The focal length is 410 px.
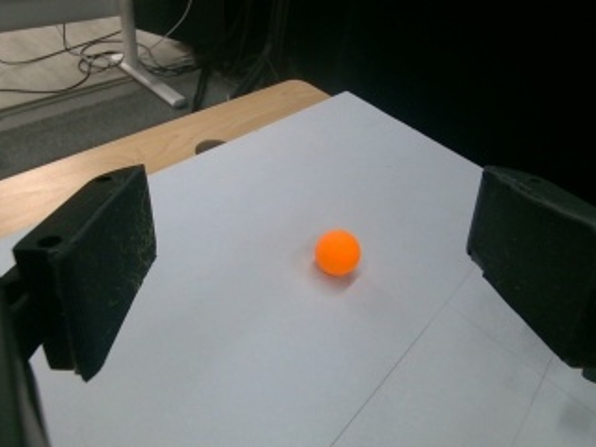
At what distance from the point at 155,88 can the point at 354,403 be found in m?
1.85

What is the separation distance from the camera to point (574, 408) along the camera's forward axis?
1.047 ft

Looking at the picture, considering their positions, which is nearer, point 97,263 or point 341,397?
point 97,263

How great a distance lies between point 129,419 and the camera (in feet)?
0.83

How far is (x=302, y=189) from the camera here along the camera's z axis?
450 millimetres

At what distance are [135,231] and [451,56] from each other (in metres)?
1.31

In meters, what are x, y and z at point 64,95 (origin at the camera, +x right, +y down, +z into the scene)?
(-1.018, -0.556, 1.720)

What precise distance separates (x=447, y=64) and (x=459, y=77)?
53mm

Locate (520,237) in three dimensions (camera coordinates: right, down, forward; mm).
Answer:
(48, 3, 88)

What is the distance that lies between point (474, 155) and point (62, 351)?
1.35 meters

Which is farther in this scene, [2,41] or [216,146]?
[2,41]

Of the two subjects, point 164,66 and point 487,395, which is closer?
point 487,395

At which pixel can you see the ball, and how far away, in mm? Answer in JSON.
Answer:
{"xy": [338, 252], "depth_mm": 345}

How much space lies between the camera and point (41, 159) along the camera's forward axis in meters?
1.41

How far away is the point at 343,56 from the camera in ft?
4.87

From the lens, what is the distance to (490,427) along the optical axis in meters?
0.30

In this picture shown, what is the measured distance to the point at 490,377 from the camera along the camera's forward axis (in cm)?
32.5

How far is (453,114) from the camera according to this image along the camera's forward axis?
4.133 feet
